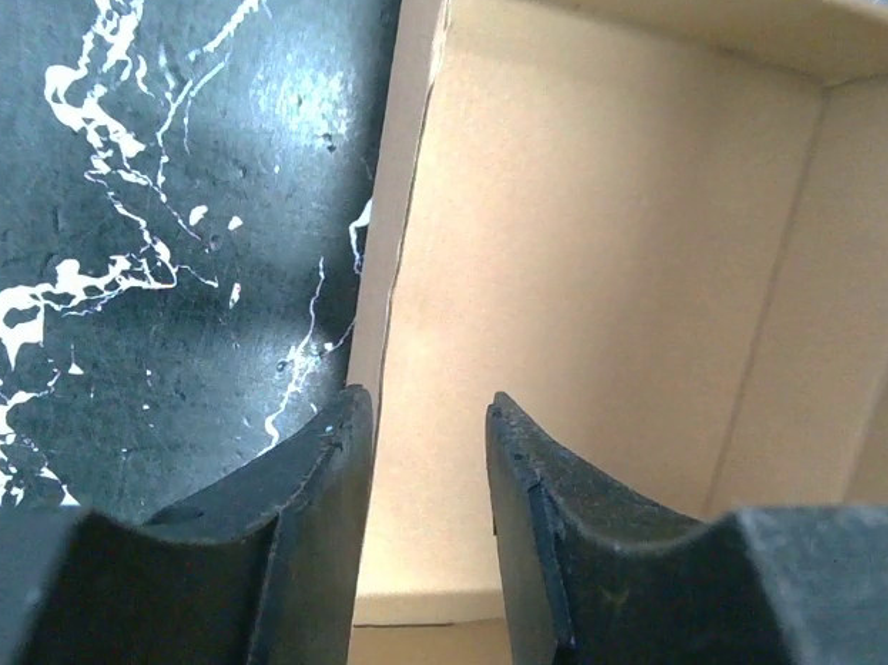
To reach the cardboard at (679,148), the hand has to go right.
Moving straight along its axis, the tool tip reaches the level of the cardboard at (679,148) after 12 cm.
